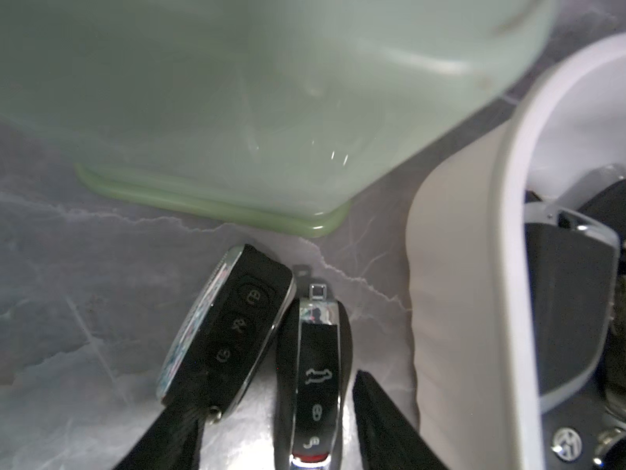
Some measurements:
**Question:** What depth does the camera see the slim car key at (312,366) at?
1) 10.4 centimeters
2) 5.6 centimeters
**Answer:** 1) 10.4 centimeters

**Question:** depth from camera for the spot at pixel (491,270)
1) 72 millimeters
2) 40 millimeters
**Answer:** 1) 72 millimeters

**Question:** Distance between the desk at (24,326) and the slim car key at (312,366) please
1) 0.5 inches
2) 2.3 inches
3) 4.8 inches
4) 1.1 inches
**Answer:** 3) 4.8 inches

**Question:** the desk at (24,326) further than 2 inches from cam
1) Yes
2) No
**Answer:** 1) Yes

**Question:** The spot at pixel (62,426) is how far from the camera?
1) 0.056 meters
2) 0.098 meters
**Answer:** 2) 0.098 meters

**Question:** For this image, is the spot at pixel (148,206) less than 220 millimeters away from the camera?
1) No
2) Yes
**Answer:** 2) Yes

